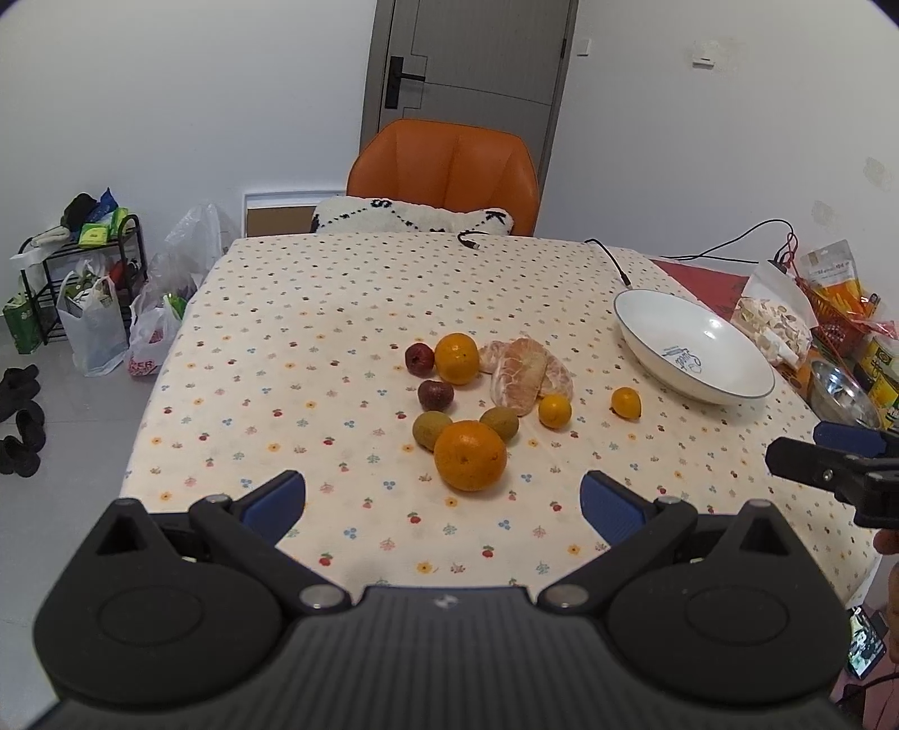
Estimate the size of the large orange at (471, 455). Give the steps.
True size ≈ 4.3 cm
Opposite edges: (434, 455), (506, 455)
Size in the image = 506 − 434 = 72 px
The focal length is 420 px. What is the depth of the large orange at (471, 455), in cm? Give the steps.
Distance = focal length × true size ÷ size in the image = 420 × 4.3 ÷ 72 = 25.1 cm
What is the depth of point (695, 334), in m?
0.46
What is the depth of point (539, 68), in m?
1.49
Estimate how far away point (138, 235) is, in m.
1.39
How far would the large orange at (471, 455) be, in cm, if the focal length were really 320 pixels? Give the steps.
Distance = focal length × true size ÷ size in the image = 320 × 4.3 ÷ 72 = 19.1 cm
